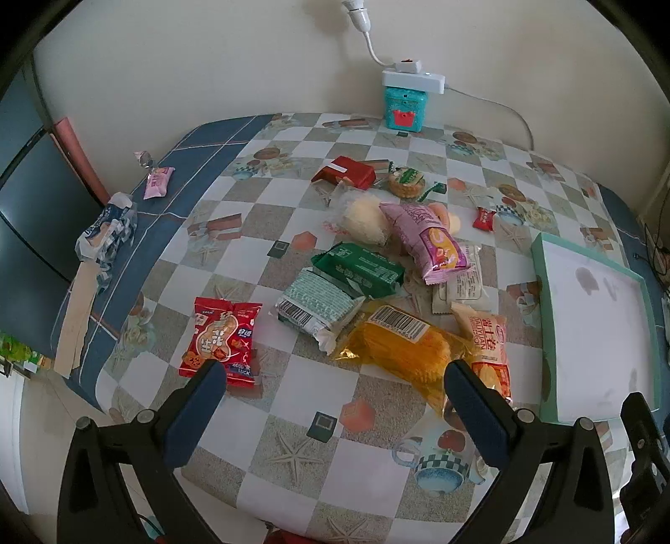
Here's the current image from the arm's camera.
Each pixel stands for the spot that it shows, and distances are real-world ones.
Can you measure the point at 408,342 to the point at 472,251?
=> ~0.146 m
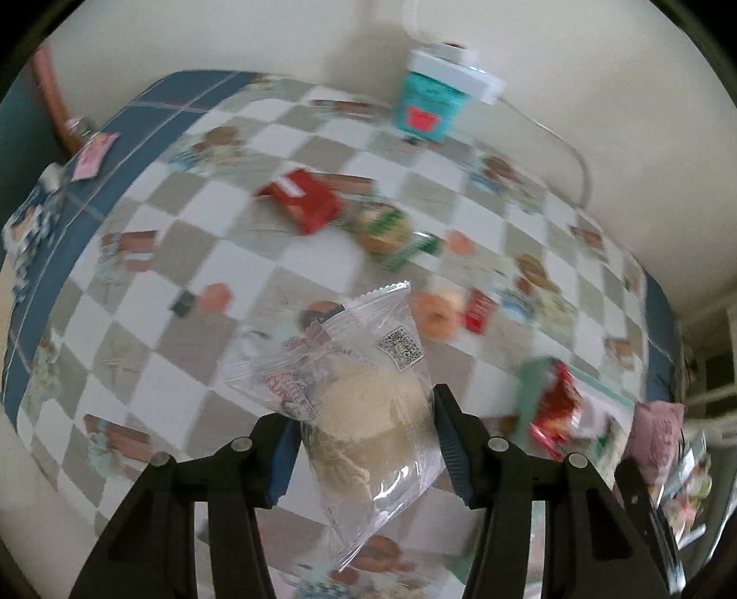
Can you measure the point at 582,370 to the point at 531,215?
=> ~0.213 m
